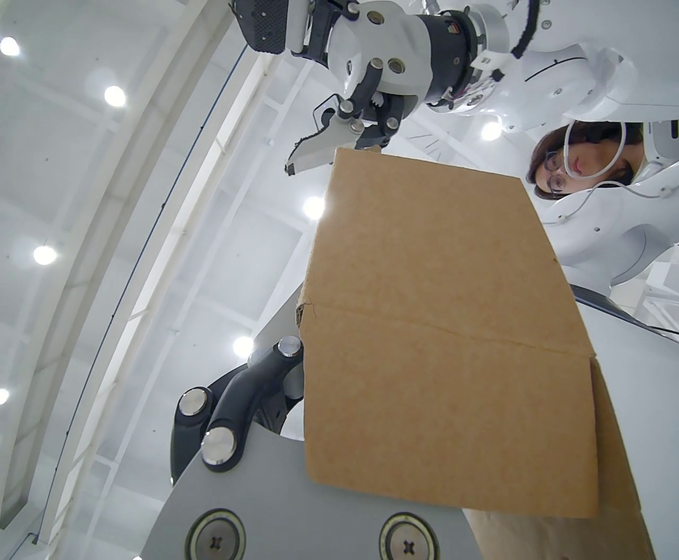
How far off is the spot at <516, 98> from the spot at <44, 440>? Round it. Use a full sentence. Taking depth into account, the spot at <44, 440> and the spot at <516, 98> are 4.9 m apart.
Range to the spot at <44, 440>? Round it. Use a full sentence. The spot at <44, 440> is at a depth of 2.9 m.
What's the depth to the spot at <259, 143>? Round it. Use a full sentence. The spot at <259, 143> sits 2.9 m from the camera.
The spot at <305, 212> and the spot at <516, 98>: which is further from the camera? Use a full sentence. Of the spot at <305, 212> and the spot at <516, 98>, the one farther from the camera is the spot at <305, 212>.
Say the depth of the spot at <105, 88>. Round it. Use a full sentence. The z-distance from the camera to the spot at <105, 88> is 2.5 m.
Work out how far the spot at <241, 132> is from the camera's viewpoint. Round it. Use a full sentence. From where the picture was taken, the spot at <241, 132> is about 2.7 m away.
